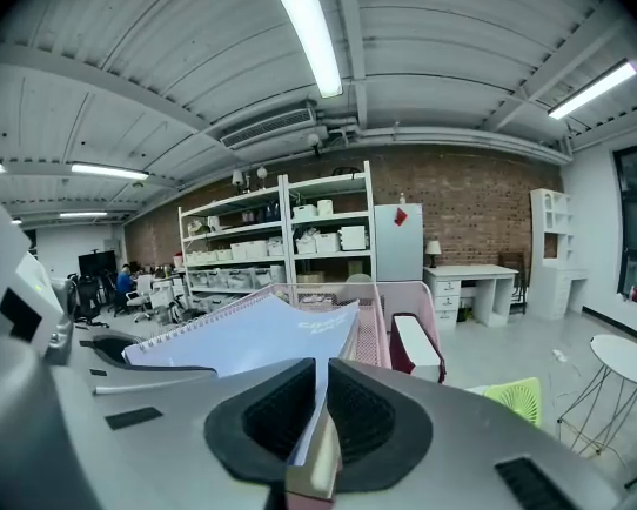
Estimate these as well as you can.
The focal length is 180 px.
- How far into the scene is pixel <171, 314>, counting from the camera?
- 249.1 centimeters
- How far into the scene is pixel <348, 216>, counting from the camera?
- 190.0 centimeters
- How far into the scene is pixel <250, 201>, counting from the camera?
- 238.4 centimeters
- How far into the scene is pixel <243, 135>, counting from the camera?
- 202.7 centimeters
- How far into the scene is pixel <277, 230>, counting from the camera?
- 261.5 centimeters
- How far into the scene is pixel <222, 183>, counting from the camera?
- 298.7 centimeters
